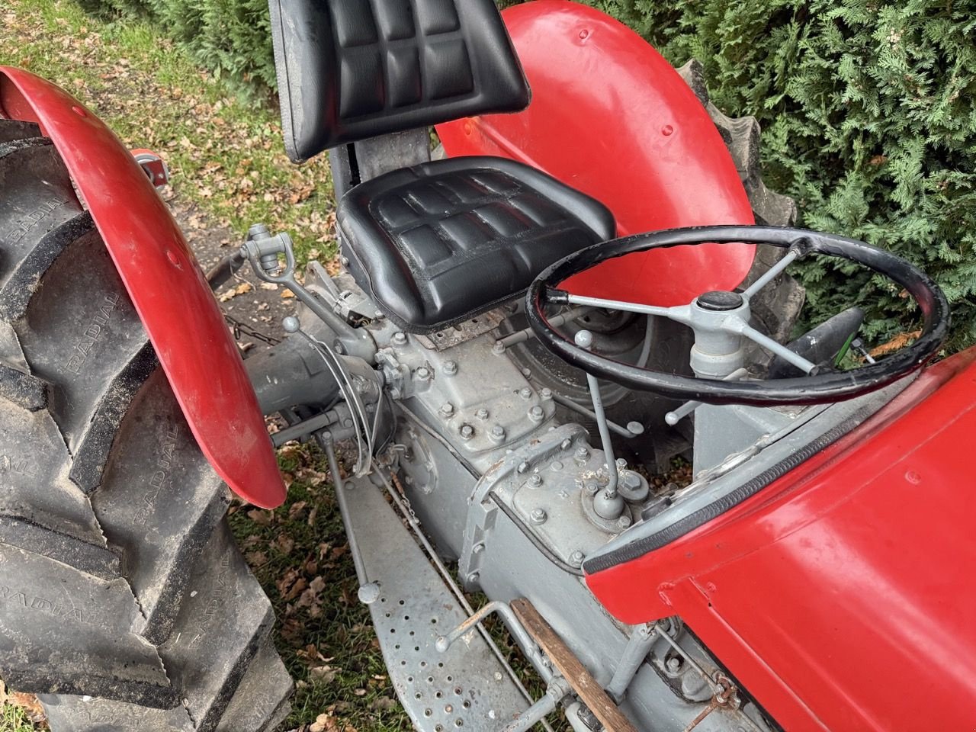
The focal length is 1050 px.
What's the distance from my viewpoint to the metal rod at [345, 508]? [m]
1.629 metres.

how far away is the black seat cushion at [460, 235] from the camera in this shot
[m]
1.598 metres.

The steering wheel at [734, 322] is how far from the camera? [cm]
112.8 centimetres.

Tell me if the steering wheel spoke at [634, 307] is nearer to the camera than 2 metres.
Yes.

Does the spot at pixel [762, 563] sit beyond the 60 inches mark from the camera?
No.

